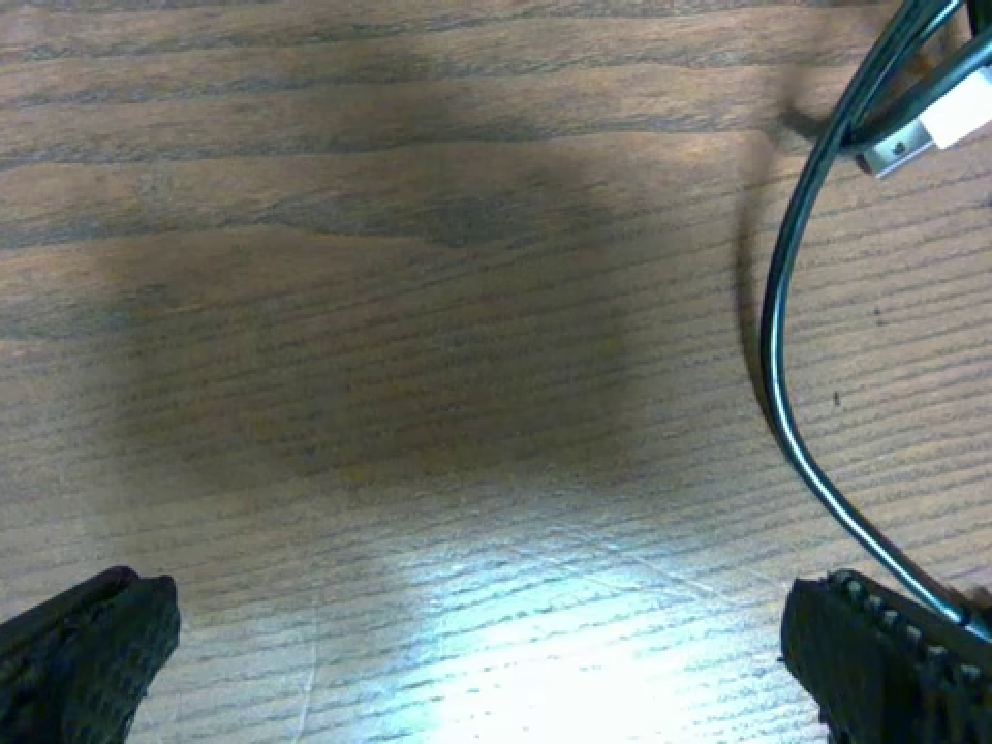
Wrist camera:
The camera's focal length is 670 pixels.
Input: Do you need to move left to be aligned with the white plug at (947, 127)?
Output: No
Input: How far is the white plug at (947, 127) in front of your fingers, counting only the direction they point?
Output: Around 76 mm
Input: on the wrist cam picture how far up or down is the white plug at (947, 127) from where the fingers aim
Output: Up by 57 mm
